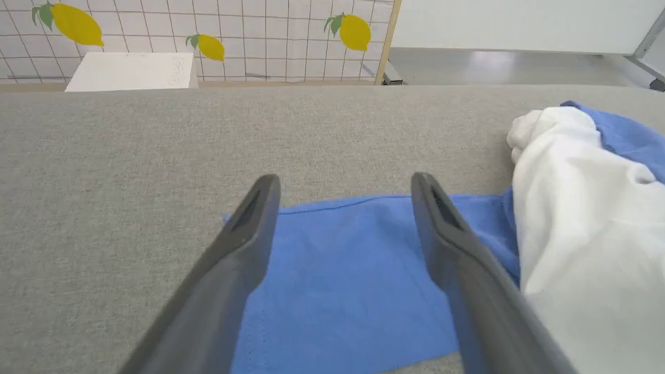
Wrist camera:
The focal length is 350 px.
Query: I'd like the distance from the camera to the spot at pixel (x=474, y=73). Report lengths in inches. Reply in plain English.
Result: The spot at pixel (x=474, y=73) appears at a camera distance of 45.6in.
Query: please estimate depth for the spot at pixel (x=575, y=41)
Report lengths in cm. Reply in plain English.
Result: The z-distance from the camera to the spot at pixel (x=575, y=41) is 122.2cm.
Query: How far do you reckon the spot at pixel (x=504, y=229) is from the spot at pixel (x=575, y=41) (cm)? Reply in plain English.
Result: The actual distance between the spot at pixel (x=504, y=229) and the spot at pixel (x=575, y=41) is close to 137.6cm.
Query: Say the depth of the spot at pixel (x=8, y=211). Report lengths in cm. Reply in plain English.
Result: The z-distance from the camera to the spot at pixel (x=8, y=211) is 20.3cm.
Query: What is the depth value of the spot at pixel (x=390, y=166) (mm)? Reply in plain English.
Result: The camera is separated from the spot at pixel (x=390, y=166) by 272mm.
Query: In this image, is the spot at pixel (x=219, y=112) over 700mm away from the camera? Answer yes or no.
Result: no
